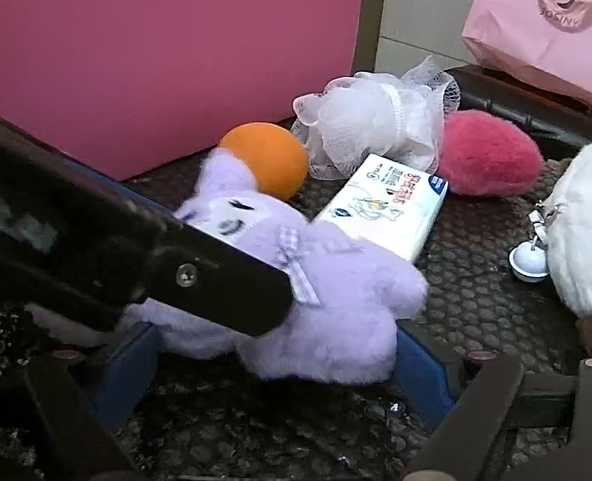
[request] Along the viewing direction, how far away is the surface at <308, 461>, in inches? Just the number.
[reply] 5.8
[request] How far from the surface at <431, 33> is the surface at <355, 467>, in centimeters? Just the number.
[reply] 104.0
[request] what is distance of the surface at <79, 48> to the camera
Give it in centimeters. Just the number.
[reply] 20.0
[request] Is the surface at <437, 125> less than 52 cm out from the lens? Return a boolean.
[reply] true
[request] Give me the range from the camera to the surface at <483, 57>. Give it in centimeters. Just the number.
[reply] 86.2
